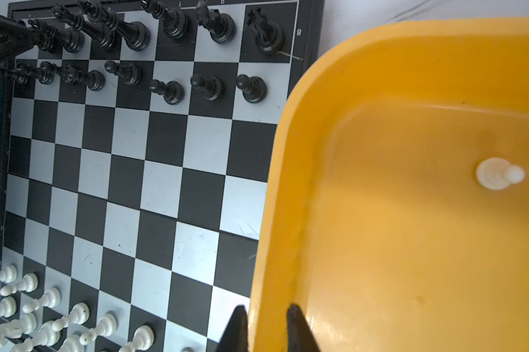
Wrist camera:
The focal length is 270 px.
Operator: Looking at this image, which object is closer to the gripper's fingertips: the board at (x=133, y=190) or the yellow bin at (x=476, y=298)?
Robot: the yellow bin
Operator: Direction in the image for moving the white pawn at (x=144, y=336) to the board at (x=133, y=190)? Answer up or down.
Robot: up
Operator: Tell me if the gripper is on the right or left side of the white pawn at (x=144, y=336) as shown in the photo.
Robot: right
